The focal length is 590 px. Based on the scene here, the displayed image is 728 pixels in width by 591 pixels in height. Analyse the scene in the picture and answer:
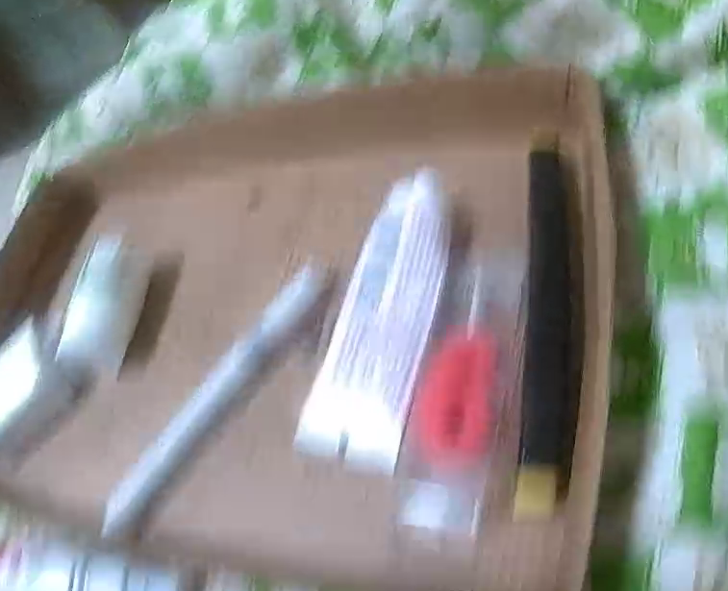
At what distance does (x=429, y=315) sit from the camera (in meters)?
0.196

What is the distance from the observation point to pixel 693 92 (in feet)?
0.604

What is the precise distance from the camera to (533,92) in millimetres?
220

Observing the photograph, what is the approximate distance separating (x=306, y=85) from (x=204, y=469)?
0.690 feet

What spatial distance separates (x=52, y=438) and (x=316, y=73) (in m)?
0.229

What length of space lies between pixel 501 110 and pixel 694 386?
129 mm

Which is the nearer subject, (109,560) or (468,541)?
(468,541)

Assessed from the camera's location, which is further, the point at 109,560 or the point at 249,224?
the point at 249,224

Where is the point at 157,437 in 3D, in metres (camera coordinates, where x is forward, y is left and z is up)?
(0.219, 0.081, -0.055)

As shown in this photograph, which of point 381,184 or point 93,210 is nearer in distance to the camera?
point 381,184

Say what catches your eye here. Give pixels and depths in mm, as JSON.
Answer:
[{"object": "white tube", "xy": [387, 322], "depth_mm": 199}, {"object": "white box", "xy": [16, 389], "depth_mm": 232}, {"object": "silver marker", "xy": [218, 399], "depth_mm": 216}, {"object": "shallow cardboard tray", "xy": [247, 207], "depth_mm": 281}]

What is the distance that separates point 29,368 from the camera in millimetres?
236

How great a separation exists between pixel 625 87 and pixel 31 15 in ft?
5.383

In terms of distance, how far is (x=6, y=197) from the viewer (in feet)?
5.664

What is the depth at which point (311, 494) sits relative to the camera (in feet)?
0.607

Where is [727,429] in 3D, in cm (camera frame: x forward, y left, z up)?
(14.9, -10.9, -3.0)

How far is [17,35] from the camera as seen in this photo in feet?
4.586

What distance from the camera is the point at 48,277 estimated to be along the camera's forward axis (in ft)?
1.004
